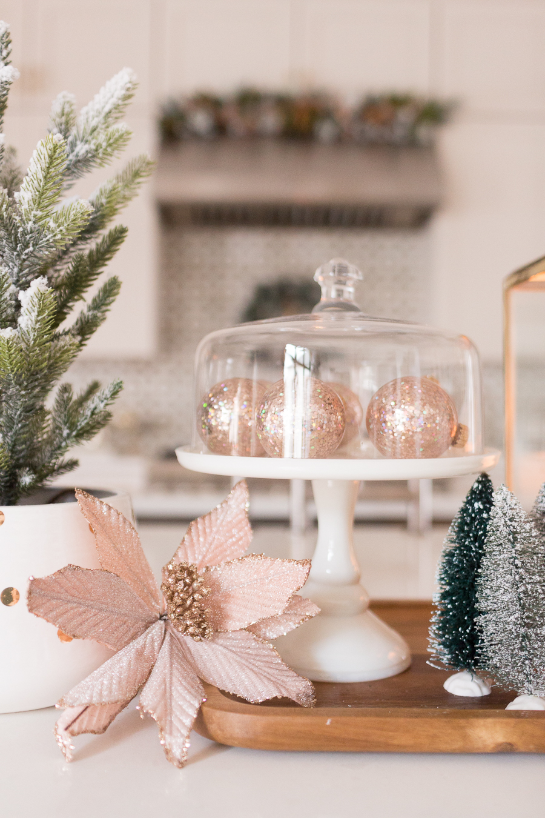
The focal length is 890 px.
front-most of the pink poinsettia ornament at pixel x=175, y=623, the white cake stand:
The pink poinsettia ornament
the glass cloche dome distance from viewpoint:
760 mm
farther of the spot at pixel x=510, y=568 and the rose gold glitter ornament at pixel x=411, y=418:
The rose gold glitter ornament at pixel x=411, y=418
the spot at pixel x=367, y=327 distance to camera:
722 mm
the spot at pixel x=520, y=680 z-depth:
597 mm
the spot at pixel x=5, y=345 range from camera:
586 mm
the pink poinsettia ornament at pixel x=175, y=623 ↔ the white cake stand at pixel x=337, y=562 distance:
179 mm
